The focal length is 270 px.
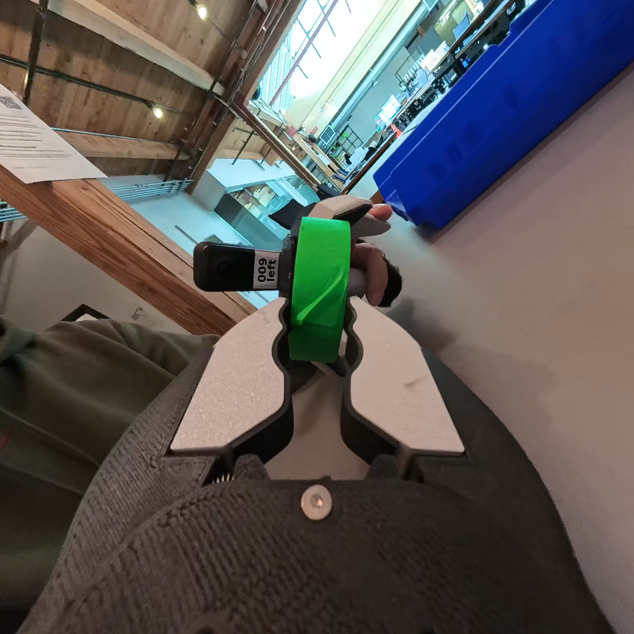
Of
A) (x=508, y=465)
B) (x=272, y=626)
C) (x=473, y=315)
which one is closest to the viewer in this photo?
(x=272, y=626)

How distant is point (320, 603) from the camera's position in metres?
0.04

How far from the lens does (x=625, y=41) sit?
0.858ft

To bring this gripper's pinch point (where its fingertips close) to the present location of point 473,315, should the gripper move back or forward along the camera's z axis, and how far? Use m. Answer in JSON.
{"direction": "forward", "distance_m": 0.065}

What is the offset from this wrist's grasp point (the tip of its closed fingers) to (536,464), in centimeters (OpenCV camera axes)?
(9.8, 7.4, -2.6)

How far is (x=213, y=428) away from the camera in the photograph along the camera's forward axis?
6.7 cm

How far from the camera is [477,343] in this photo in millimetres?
188

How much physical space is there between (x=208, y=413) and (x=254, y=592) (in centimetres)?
3.9

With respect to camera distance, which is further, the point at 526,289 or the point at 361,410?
the point at 526,289

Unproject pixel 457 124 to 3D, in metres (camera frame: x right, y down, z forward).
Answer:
(0.157, -0.216, 0.298)

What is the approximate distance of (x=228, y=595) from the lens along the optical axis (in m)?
0.04

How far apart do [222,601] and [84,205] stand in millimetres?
1121

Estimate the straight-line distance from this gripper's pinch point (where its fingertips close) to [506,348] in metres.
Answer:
0.12

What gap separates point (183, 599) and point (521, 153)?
44.4cm

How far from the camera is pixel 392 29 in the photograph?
15.748 feet

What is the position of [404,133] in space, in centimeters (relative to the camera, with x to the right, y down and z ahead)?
(48.8, -102.8, 149.0)

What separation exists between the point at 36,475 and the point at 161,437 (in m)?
0.34

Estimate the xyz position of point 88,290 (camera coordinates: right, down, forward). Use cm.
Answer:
(-278.5, -32.4, 324.0)

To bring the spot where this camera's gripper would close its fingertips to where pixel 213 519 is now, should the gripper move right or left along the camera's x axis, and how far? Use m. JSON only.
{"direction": "left", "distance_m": 0.019}

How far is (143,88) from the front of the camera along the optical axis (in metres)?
3.45

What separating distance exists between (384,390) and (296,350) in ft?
0.22

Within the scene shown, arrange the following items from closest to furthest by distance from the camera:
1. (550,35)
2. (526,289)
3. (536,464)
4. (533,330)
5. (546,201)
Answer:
1. (536,464)
2. (533,330)
3. (526,289)
4. (546,201)
5. (550,35)

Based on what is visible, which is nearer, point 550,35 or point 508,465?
point 508,465

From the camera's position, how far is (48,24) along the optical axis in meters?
2.24

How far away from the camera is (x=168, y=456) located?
2.41 inches

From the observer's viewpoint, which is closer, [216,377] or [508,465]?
[508,465]
